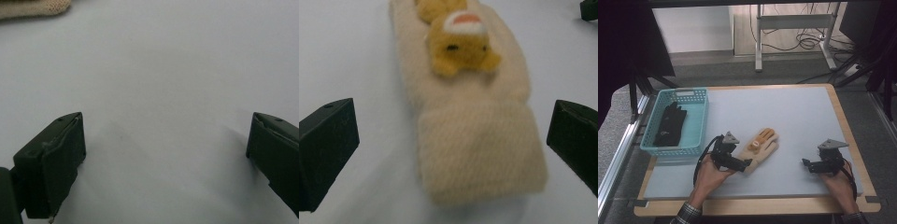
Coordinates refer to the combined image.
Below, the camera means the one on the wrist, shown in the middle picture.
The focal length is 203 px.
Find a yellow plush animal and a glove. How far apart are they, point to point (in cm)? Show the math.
Yellow plush animal: pixel (462, 44), depth ≈ 12.1 cm
Glove: pixel (480, 149), depth ≈ 10.5 cm
Offset in the image plane ≈ 6.1 cm
Depth offset = 12.1 - 10.5 = 1.6 cm
Straight-line distance = √(offset in the image plane² + depth offset²) = √(6.1² + 1.6²) = 6.3 cm
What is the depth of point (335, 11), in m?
0.19
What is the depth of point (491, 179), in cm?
10.2
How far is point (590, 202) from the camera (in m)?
0.14
